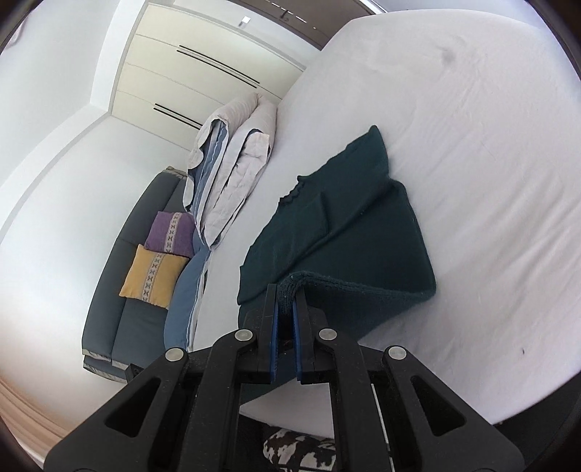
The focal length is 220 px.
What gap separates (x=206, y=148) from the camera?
106.6cm

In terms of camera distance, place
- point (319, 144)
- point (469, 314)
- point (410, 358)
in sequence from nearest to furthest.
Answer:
point (410, 358) → point (469, 314) → point (319, 144)

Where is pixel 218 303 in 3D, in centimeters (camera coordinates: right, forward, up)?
(-25.7, 77.7, -27.0)

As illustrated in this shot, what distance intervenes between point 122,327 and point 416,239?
66.74 inches

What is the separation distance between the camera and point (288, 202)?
58.9 cm

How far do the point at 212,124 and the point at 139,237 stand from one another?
3.827 feet

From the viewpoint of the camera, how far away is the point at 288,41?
1.894 metres

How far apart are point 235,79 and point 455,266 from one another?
2.595 m

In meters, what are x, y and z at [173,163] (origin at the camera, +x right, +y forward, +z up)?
(-1.378, 2.390, 0.818)

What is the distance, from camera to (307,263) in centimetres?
40.2

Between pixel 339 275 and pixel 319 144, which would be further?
pixel 319 144

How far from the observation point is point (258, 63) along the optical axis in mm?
1904

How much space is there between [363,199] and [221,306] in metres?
0.609

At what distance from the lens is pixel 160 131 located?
2432 mm

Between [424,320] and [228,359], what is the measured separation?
0.655 ft

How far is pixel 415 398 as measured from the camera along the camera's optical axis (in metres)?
0.044

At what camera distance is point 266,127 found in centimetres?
100.9

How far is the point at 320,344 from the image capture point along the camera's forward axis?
74 mm

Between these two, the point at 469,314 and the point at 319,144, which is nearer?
the point at 469,314

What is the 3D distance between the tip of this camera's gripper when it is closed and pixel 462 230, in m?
0.188

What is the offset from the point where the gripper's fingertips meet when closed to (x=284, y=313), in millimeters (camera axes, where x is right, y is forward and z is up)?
(-2, -21, -5)

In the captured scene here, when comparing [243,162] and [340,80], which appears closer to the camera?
[340,80]

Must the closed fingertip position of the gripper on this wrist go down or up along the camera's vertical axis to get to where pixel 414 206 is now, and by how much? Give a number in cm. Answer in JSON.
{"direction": "up", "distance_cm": 6.8}

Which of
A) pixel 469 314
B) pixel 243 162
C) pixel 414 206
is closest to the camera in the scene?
pixel 469 314

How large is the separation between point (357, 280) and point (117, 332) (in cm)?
162.9

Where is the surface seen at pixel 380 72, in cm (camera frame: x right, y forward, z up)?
(24.1, 43.7, 41.2)

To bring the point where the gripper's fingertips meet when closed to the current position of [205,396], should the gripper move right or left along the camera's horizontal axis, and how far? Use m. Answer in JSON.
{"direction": "left", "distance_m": 0.024}
